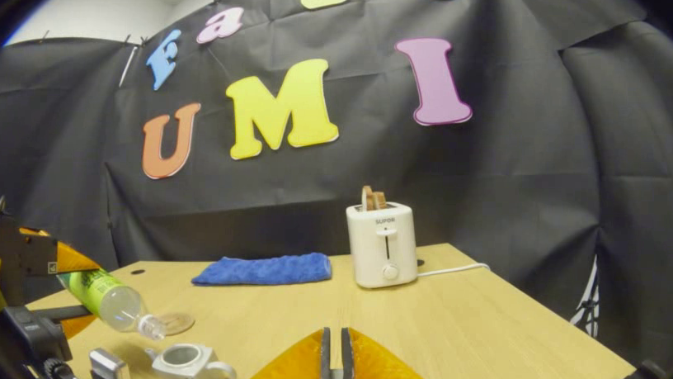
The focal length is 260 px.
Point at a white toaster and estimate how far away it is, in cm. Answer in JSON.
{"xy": [379, 227], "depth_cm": 46.7}
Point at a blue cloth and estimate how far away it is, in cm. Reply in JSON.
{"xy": [291, 268], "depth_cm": 61.3}
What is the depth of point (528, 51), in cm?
47.9
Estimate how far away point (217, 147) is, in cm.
77.7
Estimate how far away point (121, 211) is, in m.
0.878
